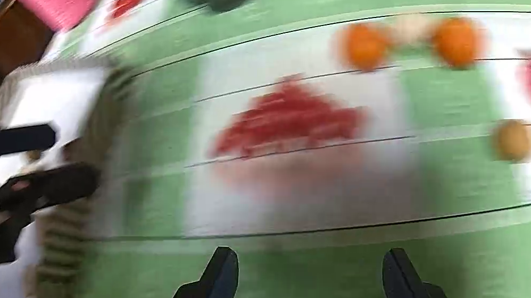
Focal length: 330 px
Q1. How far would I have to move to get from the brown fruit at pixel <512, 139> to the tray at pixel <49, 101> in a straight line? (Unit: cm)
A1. Approx. 41.0 cm

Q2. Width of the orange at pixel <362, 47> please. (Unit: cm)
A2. Approx. 3.0 cm

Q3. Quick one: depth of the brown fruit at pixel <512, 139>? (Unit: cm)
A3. Approx. 14.3 cm

